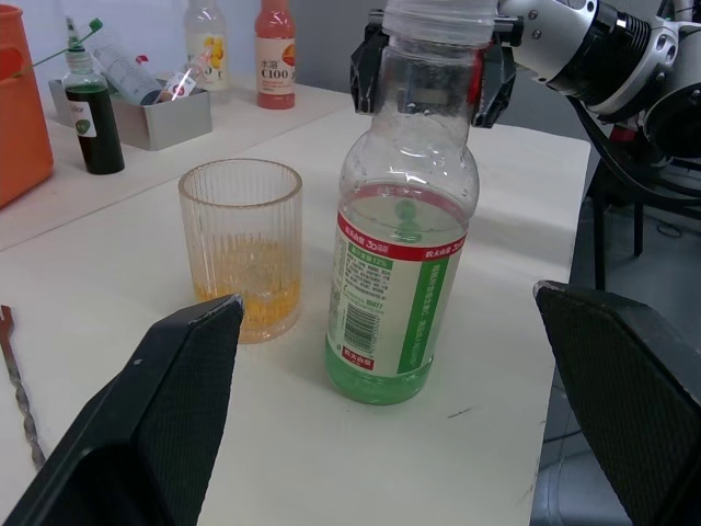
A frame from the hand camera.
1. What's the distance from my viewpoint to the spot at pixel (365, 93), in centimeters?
Roughly 18.9 cm.
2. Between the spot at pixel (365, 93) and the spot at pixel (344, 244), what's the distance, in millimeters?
Roughly 69 mm.
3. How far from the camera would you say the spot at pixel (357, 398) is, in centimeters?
Roughly 23.3 cm.
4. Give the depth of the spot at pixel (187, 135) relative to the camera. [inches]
Roughly 21.6 in.
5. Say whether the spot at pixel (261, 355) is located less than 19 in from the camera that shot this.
Yep.
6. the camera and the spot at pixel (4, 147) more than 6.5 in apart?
Yep.
